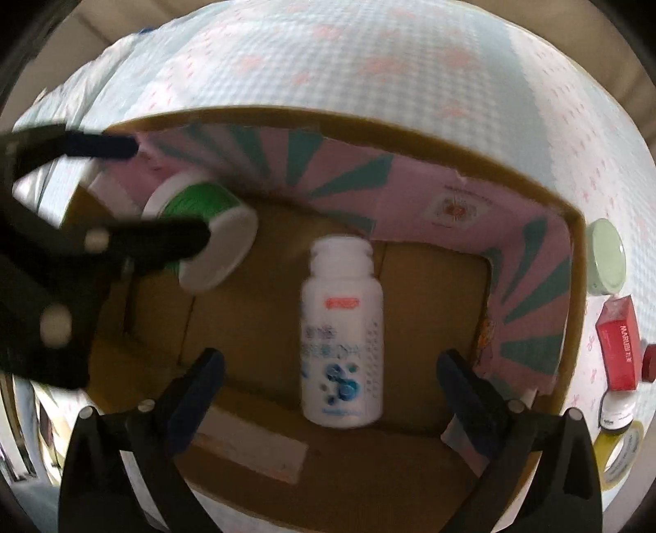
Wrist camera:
<question>For my depth test, please say which of pixel [249, 71] and the jar at pixel [231, 239] is the farther object.</question>
<answer>pixel [249, 71]</answer>
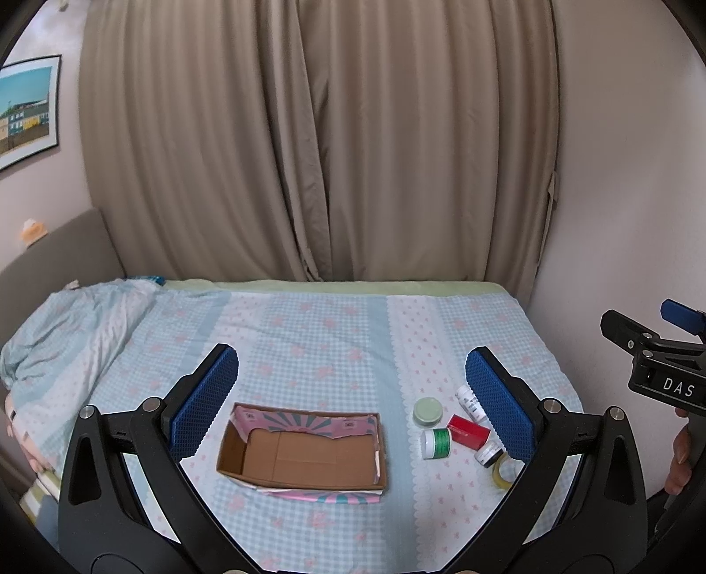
<question>For my depth test, please say which of the small dark-capped jar at pixel [488, 453] and the blue checked floral sheet at pixel [317, 344] is the farther object.</question>
<answer>the blue checked floral sheet</answer>
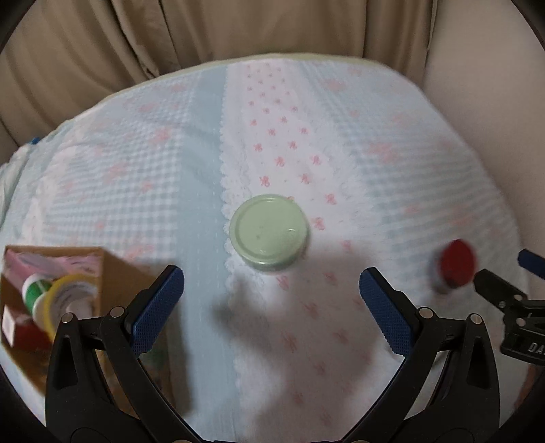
<question>For my depth test, please say which of pixel [270, 364] and pixel [375, 202] is the farther object.</question>
<answer>pixel [375, 202]</answer>
